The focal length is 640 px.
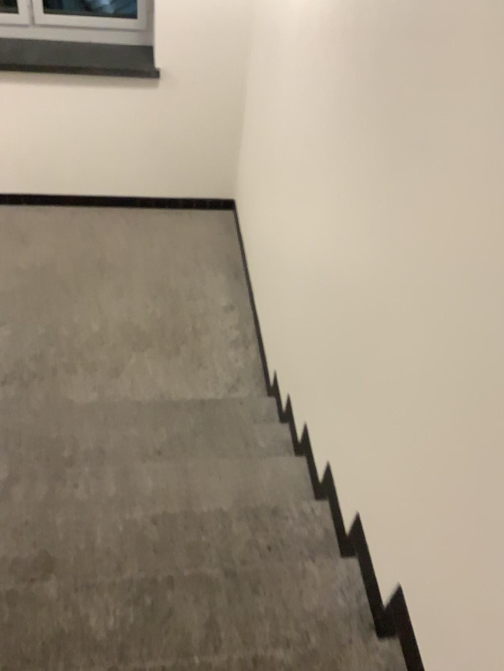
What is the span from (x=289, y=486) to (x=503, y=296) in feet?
4.92

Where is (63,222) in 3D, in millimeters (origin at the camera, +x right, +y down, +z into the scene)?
(-1280, -771, 4357)

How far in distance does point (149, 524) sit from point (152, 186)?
9.44ft

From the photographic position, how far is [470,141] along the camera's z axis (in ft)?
4.15

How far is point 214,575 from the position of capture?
1918mm

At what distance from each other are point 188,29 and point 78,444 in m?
2.55

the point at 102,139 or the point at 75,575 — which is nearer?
the point at 75,575

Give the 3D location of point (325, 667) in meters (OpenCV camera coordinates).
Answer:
(0.18, 0.83, 1.59)

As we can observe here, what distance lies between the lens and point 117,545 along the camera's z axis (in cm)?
205

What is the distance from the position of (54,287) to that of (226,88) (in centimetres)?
167

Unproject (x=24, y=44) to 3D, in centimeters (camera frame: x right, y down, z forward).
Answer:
(-138, -177, 390)

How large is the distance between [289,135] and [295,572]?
73.7 inches

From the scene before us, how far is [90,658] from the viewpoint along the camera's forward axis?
5.39 feet

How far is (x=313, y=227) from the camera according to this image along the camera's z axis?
248 cm

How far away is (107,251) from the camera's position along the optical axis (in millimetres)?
4191

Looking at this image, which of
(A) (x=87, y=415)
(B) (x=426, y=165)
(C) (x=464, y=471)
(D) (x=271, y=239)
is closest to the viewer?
(C) (x=464, y=471)

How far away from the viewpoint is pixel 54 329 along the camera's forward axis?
363 cm

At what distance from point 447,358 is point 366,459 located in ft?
2.05

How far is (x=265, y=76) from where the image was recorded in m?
3.42

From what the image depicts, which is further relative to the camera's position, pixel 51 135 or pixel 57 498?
pixel 51 135

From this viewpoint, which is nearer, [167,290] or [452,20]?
[452,20]

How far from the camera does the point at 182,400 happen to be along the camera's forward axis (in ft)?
10.3

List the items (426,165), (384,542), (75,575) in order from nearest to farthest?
(426,165)
(384,542)
(75,575)
